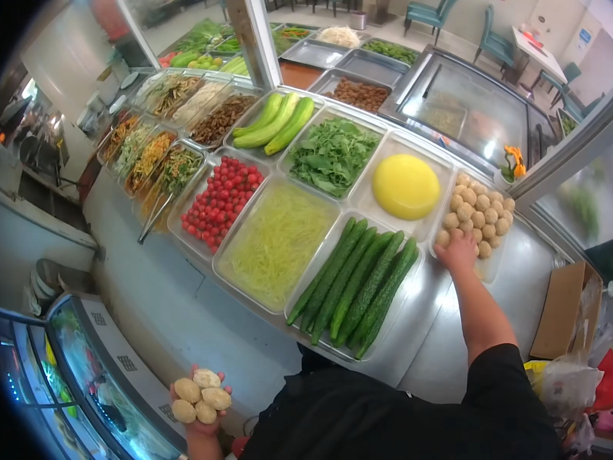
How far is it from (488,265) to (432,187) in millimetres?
320

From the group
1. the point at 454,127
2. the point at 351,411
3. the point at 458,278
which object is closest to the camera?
the point at 351,411

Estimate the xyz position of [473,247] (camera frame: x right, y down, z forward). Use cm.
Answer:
(44.9, 4.9, 52.2)

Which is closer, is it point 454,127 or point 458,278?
point 458,278

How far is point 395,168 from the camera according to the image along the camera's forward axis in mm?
727

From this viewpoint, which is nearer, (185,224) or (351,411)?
(351,411)

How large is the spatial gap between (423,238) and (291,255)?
0.386 metres

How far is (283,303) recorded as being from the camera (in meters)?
0.611

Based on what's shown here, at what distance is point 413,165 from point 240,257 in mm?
627

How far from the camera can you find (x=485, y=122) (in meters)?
0.941

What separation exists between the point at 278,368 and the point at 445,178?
1398 millimetres

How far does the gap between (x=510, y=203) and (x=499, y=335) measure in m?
0.521

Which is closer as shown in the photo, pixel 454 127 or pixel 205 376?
pixel 205 376

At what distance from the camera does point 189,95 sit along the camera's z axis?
3.146 feet

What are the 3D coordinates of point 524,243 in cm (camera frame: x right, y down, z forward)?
(81.2, 5.4, 59.9)

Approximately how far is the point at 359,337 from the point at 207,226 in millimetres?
552

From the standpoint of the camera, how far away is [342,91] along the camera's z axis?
911 mm

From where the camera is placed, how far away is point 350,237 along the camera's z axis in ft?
2.001

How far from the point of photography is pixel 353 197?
2.247 ft

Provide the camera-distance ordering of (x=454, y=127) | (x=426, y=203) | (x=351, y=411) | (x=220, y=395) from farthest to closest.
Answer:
(x=454, y=127), (x=426, y=203), (x=220, y=395), (x=351, y=411)

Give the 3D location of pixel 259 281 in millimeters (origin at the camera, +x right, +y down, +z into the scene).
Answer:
(-132, 140, 632)

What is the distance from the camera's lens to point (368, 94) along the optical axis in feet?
2.935

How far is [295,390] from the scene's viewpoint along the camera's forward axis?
1.228ft
